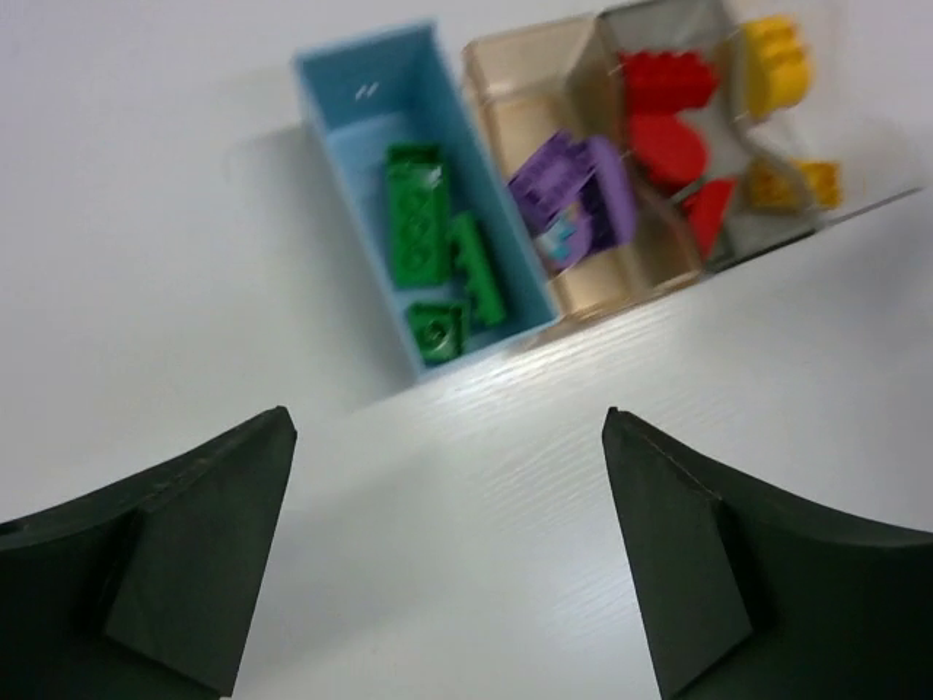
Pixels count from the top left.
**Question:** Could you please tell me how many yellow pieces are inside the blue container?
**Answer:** There are no yellow pieces in the blue container; the pieces in it are green.

**Question:** how much further forward from the gripper tips to the purple legos at pixel (576, 199)
**Answer:** About 197 millimetres

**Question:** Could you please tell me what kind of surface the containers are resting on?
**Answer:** A smooth, whitish surface

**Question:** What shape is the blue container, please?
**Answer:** The blue container is a rectangular, open-topped box.

**Question:** lateral offset of the purple legos at pixel (576, 199) from the end effector's fingertips.
**Answer:** Right 69 millimetres

